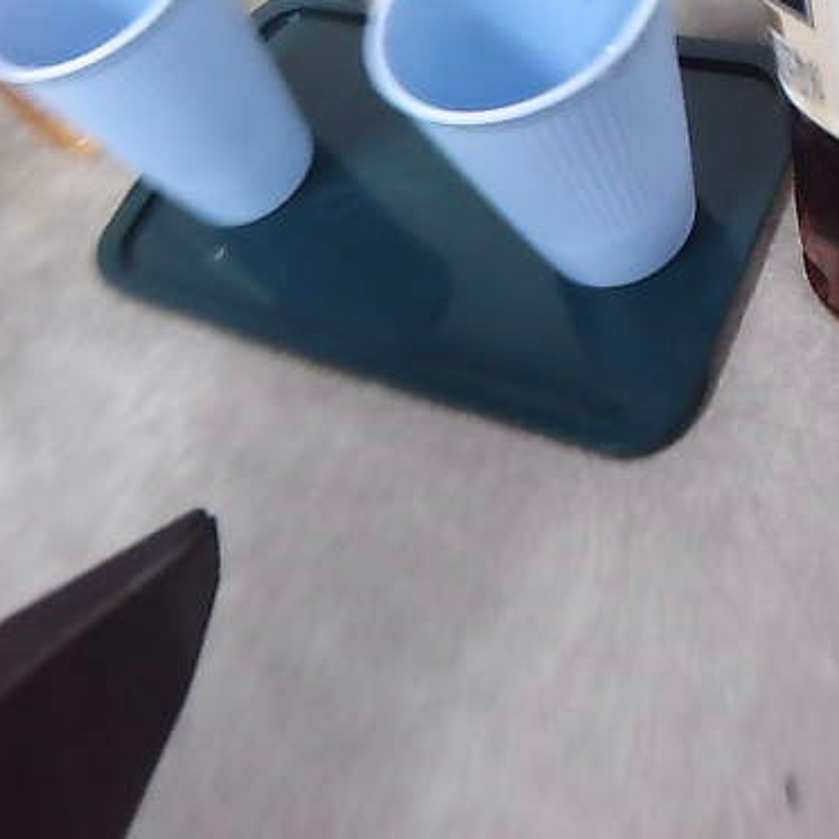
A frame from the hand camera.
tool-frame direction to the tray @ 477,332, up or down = down
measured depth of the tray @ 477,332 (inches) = 13.9
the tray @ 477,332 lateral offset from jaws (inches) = left 0.9
